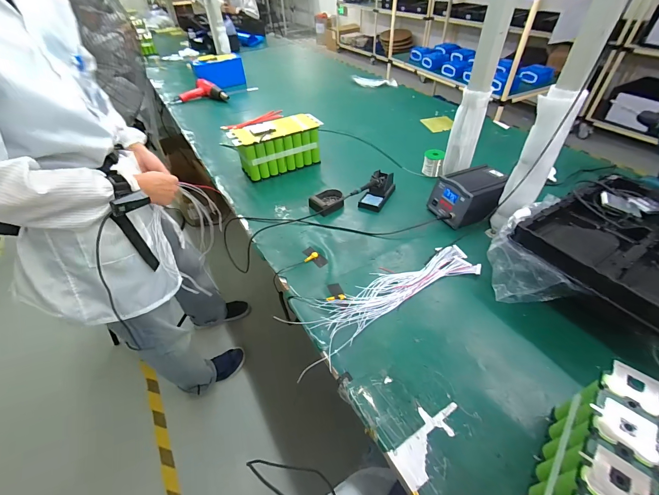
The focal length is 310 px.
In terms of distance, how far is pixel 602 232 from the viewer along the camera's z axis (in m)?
0.663

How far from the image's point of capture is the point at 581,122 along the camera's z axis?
7.129 ft

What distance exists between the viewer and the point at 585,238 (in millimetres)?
648

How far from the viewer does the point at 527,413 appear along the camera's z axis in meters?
0.510

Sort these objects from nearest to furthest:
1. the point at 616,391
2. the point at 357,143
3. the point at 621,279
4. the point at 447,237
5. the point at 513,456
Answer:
the point at 616,391, the point at 513,456, the point at 621,279, the point at 447,237, the point at 357,143

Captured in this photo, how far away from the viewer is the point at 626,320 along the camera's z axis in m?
0.585

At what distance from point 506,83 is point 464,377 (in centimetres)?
160.9

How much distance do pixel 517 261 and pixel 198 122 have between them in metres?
1.585

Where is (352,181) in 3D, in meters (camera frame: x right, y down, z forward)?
(0.079, -0.228, 1.058)

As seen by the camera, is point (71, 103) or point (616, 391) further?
point (71, 103)

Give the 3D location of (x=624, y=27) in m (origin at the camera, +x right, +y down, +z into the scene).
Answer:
(1.685, -1.256, 1.757)

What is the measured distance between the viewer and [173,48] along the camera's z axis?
2.281 m

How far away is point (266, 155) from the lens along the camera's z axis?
1.018m

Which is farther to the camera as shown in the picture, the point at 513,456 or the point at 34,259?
the point at 34,259

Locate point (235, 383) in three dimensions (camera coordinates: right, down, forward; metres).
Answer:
(-0.375, 0.543, 1.229)

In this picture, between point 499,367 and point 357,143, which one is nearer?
point 499,367

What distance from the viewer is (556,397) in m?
0.523

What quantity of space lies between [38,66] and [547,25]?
2503 mm

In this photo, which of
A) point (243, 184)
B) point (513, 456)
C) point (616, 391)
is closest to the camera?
point (616, 391)

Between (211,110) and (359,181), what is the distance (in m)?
1.046

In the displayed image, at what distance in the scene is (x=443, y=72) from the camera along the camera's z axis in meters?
1.867

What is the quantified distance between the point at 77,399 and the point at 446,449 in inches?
59.00

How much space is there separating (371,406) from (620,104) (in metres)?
2.470
